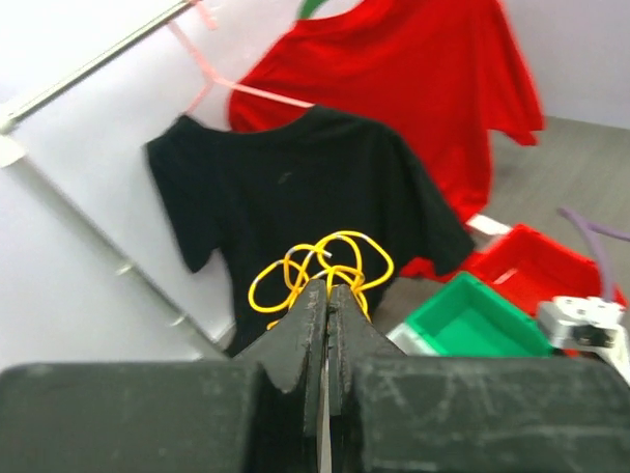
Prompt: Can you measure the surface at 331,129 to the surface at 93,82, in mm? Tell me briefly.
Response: About 335 mm, straight-line.

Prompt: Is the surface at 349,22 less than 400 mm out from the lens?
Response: no

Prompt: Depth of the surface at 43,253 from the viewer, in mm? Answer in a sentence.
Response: The depth is 639 mm.

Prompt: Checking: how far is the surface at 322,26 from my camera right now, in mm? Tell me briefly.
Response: Estimated at 604 mm.

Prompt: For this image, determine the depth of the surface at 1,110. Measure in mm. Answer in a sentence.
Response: It's roughly 419 mm from the lens.

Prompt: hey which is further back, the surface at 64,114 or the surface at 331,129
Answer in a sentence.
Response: I'd go with the surface at 64,114.

